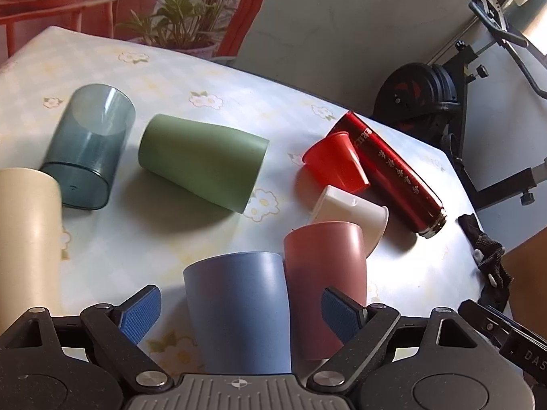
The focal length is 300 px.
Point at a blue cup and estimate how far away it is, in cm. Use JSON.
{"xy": [237, 296], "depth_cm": 16.0}
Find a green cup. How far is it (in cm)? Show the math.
Pixel: (215, 162)
Opposite edges: (187, 190), (211, 124)
Span in the image = √((211 - 187)² + (190 - 124)²) = 70 px
True span ≈ 6.0 cm
Depth = focal length · true span / span in the image = 300 · 6.0 / 70 = 25.7 cm
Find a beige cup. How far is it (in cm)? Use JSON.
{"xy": [19, 209], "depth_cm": 15.1}
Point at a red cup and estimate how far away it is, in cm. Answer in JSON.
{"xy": [331, 160], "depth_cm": 31.7}
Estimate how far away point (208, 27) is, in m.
0.83
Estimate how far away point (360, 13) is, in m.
1.05
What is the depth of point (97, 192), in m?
0.21
